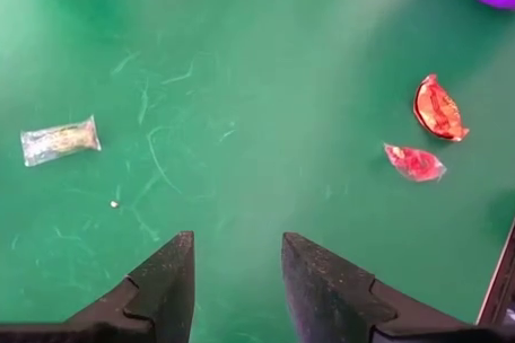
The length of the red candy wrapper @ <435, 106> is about 6.9 cm.
